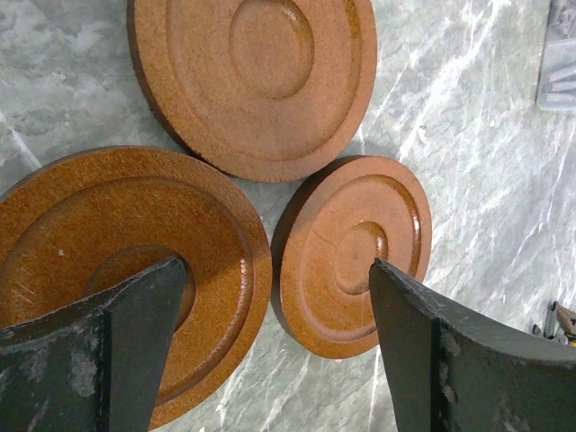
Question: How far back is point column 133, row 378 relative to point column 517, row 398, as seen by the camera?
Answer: It's 5.1 centimeters farther away.

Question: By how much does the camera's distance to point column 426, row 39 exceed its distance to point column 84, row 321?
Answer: Point column 426, row 39 is farther by 13.3 centimeters.

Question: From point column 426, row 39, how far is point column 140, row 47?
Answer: Just about 16.0 centimeters.

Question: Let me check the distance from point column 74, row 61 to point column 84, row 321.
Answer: Around 8.8 centimeters.

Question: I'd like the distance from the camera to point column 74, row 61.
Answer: Roughly 12.5 centimeters.

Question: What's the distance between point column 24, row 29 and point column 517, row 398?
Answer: ~15.2 centimeters

